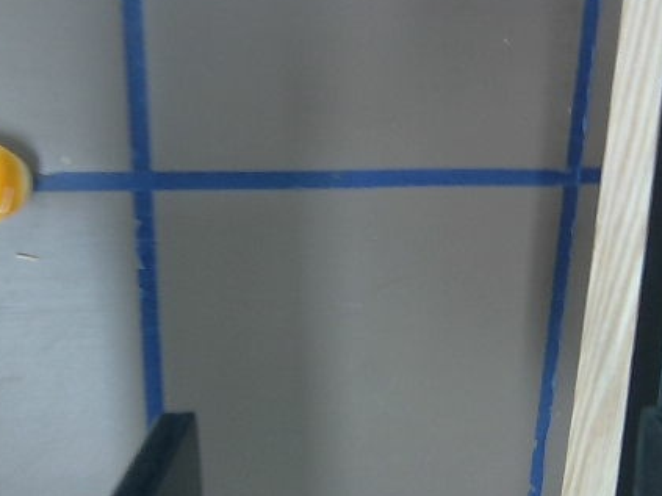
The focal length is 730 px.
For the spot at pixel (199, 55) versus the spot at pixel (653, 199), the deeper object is the spot at pixel (199, 55).
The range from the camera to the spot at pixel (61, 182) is 37 centimetres.
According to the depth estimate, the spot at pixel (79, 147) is 36 centimetres from the camera.
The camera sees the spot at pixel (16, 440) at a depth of 40 centimetres.
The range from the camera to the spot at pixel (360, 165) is 39 centimetres.
